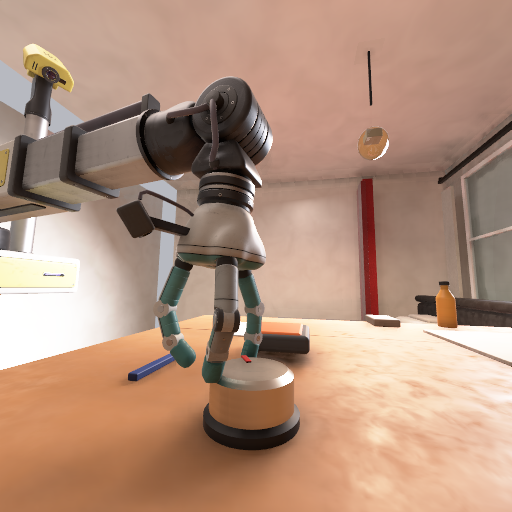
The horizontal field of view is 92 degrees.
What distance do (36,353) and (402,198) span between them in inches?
196.24

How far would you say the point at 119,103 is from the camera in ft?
7.61

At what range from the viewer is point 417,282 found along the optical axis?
342.7cm

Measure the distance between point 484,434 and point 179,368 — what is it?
349 mm

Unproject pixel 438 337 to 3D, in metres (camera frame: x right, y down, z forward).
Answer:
(0.463, 0.207, 0.621)

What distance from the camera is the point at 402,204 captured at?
141.48 inches

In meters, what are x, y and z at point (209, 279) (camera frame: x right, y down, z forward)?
(-0.775, 0.392, 4.077)

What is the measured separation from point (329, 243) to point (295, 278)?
746 mm

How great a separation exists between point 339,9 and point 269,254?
2.85m

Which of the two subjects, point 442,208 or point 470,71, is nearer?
point 470,71

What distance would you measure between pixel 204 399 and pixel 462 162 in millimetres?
3793

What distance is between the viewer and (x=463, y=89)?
2098 mm

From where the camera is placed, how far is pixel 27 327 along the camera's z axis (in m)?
2.54

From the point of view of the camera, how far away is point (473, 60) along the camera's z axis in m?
1.83

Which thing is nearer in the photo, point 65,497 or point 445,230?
point 65,497

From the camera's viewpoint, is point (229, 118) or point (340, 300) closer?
point (229, 118)

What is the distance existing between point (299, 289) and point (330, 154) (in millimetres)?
1940

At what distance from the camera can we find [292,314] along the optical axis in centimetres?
372.7

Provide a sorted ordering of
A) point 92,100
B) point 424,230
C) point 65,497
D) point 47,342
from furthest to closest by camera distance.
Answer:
point 424,230 → point 47,342 → point 92,100 → point 65,497

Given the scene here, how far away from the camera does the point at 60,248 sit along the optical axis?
9.459 feet

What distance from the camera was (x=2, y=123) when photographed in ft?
7.70

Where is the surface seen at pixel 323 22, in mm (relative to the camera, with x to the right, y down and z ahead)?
(437, -1511, 1584)

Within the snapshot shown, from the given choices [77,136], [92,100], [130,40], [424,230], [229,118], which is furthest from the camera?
[424,230]
